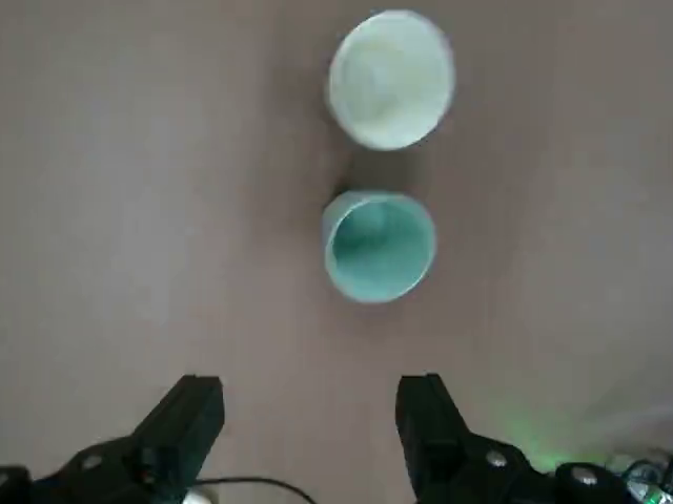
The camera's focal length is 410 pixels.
In this image, the depth of the surface at [87, 48] is roughly 0.278 m.
Measured from the camera, the surface at [114, 170] is 0.306 m away.
The surface at [29, 37] has a depth from the camera of 0.270 m.
Relative to the camera, the surface at [424, 212] sits at a depth of 0.281 m.
